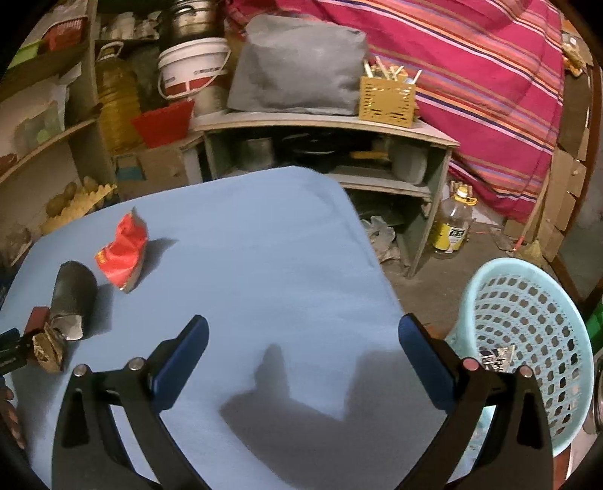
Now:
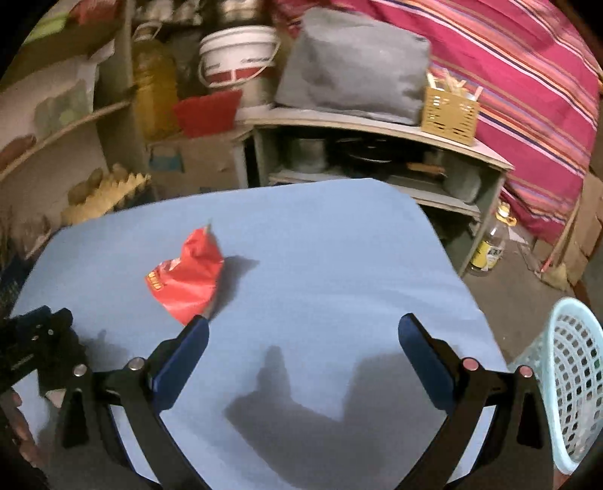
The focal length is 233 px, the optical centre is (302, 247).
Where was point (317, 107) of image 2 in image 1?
[264, 109]
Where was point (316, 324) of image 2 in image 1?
[208, 281]
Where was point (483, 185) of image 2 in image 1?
[429, 165]
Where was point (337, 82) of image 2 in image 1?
[278, 83]
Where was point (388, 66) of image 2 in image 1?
[324, 62]
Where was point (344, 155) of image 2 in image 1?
[289, 150]
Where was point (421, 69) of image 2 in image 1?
[357, 61]
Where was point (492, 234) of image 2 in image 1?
[452, 215]
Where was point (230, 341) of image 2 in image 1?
[147, 297]
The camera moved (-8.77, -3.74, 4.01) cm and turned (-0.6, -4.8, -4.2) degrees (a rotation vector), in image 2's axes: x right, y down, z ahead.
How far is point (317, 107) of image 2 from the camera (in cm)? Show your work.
Match in image 1: (264, 109)
Lens distortion: too large to triangulate
Depth ≈ 66.4 cm
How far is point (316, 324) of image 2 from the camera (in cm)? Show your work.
Match in image 1: (208, 281)
Lens distortion: too large to triangulate
Depth ≈ 18.3 cm
